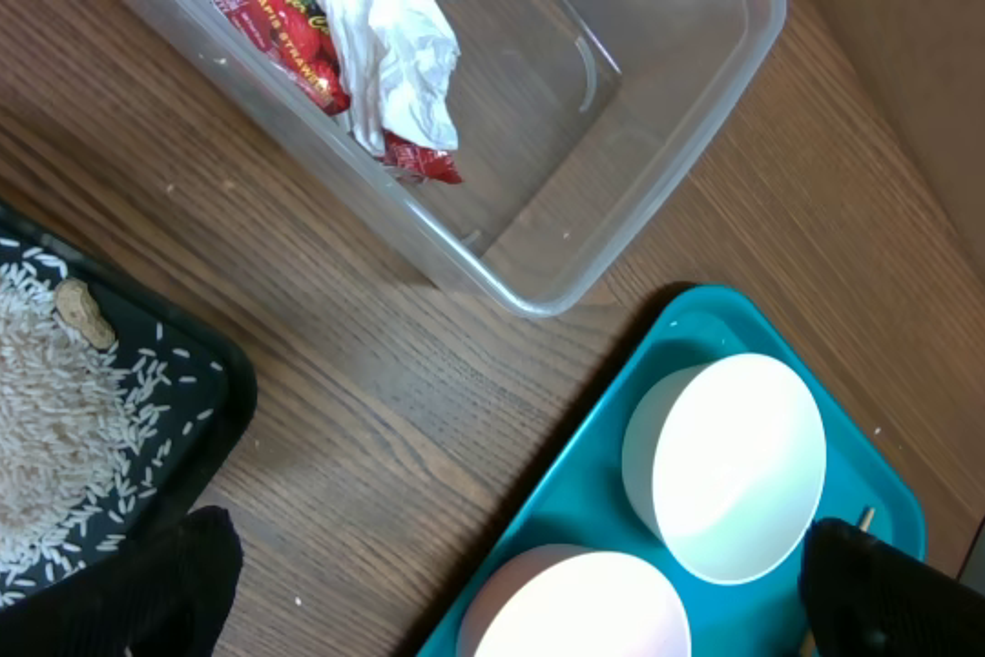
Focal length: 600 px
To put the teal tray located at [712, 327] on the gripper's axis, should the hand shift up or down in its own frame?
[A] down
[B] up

[A] down

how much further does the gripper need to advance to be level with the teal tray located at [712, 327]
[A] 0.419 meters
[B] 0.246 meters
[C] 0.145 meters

[B] 0.246 meters

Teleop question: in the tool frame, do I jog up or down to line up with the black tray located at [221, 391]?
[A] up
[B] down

[B] down

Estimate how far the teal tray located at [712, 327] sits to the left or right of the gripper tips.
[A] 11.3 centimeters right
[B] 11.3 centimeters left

[A] 11.3 centimeters right

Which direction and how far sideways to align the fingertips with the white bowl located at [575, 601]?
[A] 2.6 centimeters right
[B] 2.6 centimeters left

[A] 2.6 centimeters right

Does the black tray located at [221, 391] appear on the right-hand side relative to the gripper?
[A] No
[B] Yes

[A] No

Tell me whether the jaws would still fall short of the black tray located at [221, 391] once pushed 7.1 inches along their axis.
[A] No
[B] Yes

[A] No

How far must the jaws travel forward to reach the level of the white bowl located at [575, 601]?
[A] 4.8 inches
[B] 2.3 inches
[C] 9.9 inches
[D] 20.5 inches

[A] 4.8 inches

